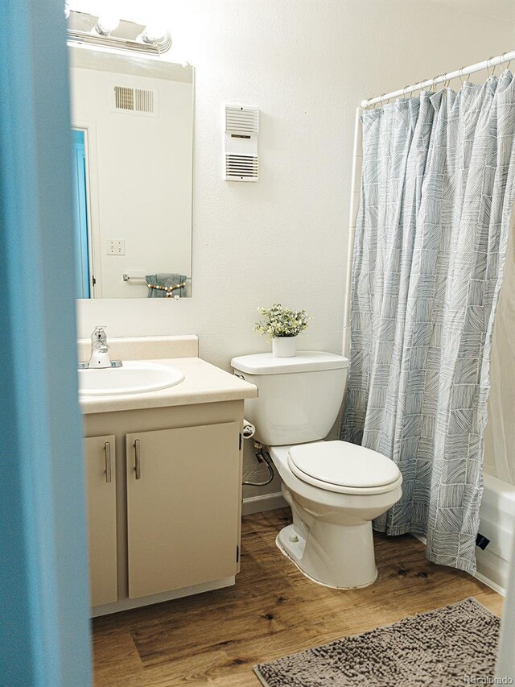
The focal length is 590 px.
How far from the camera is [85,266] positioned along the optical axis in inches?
83.3

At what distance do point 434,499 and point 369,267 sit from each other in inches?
39.1

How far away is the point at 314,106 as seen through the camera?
2.47 metres

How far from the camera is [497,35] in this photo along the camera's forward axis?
2826mm

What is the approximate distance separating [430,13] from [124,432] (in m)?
2.27

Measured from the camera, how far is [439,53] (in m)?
2.69

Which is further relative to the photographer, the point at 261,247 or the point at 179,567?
the point at 261,247

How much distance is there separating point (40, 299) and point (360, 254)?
2356 millimetres

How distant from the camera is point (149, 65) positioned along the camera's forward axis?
83.2 inches

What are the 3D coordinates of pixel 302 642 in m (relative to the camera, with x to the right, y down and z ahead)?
(0.14, 0.92, 1.82)

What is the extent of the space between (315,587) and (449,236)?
137 centimetres

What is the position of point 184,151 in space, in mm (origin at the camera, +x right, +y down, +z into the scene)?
(-276, -725, 2227)

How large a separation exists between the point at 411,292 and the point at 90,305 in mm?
1207

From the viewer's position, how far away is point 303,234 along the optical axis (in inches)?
101

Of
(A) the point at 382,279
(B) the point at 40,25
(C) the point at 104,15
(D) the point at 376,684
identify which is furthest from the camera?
(A) the point at 382,279

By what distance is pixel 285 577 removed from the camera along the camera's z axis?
2.16 meters

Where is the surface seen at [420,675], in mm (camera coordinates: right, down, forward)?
(463, 941, 1670)

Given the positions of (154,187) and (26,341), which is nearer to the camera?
(26,341)

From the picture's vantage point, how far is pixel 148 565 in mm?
1843

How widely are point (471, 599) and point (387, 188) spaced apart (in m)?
1.59

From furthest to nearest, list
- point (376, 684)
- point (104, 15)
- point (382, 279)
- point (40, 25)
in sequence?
point (382, 279) → point (104, 15) → point (376, 684) → point (40, 25)

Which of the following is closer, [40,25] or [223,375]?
[40,25]

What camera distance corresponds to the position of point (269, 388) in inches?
91.0
